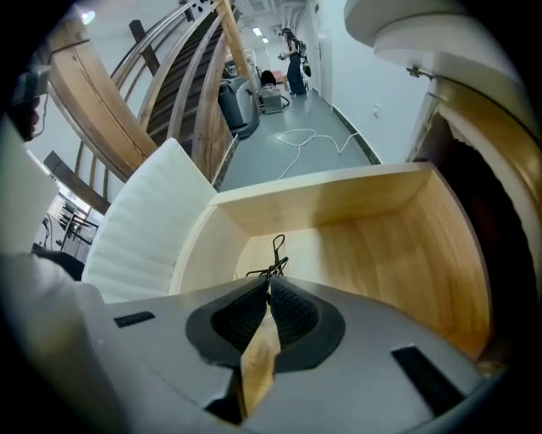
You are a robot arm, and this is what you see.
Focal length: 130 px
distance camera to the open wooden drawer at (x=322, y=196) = 139 mm.
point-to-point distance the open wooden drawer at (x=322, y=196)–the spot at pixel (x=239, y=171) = 1181 mm.
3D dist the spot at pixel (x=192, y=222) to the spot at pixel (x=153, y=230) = 40 mm.
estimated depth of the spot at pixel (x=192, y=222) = 119 mm.
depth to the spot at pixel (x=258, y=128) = 1600 mm.
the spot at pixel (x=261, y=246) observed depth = 205 mm.
